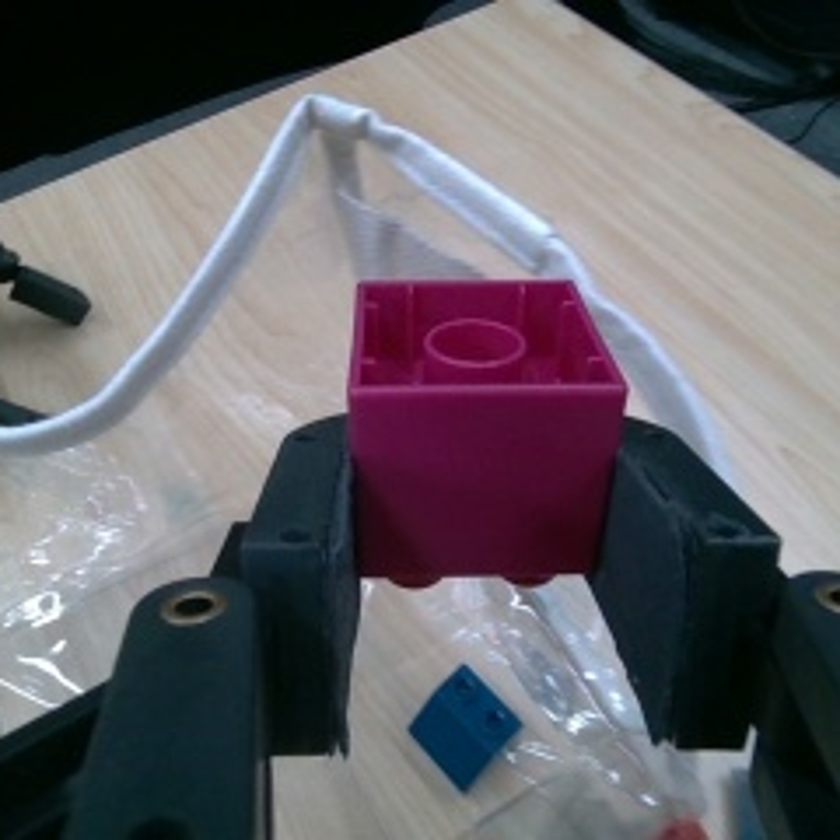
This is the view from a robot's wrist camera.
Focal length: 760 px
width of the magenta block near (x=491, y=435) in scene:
32 millimeters
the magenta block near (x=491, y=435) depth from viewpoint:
90 millimeters
